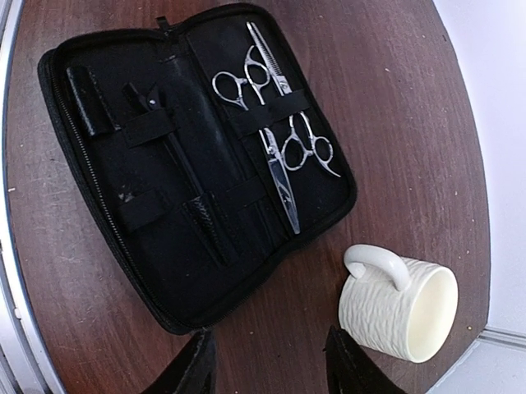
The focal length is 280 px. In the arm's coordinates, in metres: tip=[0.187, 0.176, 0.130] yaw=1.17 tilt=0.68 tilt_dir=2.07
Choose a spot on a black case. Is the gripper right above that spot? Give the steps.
Black case: pixel (192, 222)
Where the gripper would land: (205, 288)
Gap right in the picture ≈ -0.007 m
Gap up in the picture ≈ 0.047 m
Picture right, in the arm's axes = (cos(yaw), sin(yaw)) = (cos(1.17), sin(1.17)) = (0.390, 0.921)
Picture up, in the arm's axes = (-sin(yaw), cos(yaw)) = (-0.921, 0.390)
Move = gap right × picture right + gap up × picture up = -0.007 × (0.390, 0.921) + 0.047 × (-0.921, 0.390) = (-0.046, 0.012) m
New position = tip + move = (0.187, 0.176) + (-0.046, 0.012) = (0.141, 0.188) m
Distance to move = √((-0.046)² + 0.012²) = 0.048 m
Lined up (within 0.02 m)? 0.048 ≥ 0.02, so no
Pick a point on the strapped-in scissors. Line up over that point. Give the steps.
Strapped-in scissors: pixel (274, 158)
Where the gripper would land: (205, 288)
Gap right in the picture ≈ 0.058 m
Gap up in the picture ≈ 0.097 m
Picture right, in the arm's axes = (cos(yaw), sin(yaw)) = (cos(1.17), sin(1.17)) = (0.390, 0.921)
Picture up, in the arm's axes = (-sin(yaw), cos(yaw)) = (-0.921, 0.390)
Move = gap right × picture right + gap up × picture up = 0.058 × (0.390, 0.921) + 0.097 × (-0.921, 0.390) = (-0.067, 0.091) m
New position = tip + move = (0.187, 0.176) + (-0.067, 0.091) = (0.120, 0.267) m
Distance to move = √((-0.067)² + 0.091²) = 0.113 m
Lined up before moving (within 0.02 m)? 0.113 ≥ 0.02, so no
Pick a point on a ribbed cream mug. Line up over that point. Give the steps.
Ribbed cream mug: pixel (399, 301)
Where the gripper would land: (205, 288)
Gap right in the picture ≈ 0.141 m
Gap up in the picture ≈ -0.022 m
Picture right, in the arm's axes = (cos(yaw), sin(yaw)) = (cos(1.17), sin(1.17)) = (0.390, 0.921)
Picture up, in the arm's axes = (-sin(yaw), cos(yaw)) = (-0.921, 0.390)
Move = gap right × picture right + gap up × picture up = 0.141 × (0.390, 0.921) + (-0.022) × (-0.921, 0.390) = (0.075, 0.121) m
New position = tip + move = (0.187, 0.176) + (0.075, 0.121) = (0.262, 0.297) m
Distance to move = √(0.075² + 0.121²) = 0.142 m
Lined up before moving (within 0.02 m)? 0.142 ≥ 0.02, so no
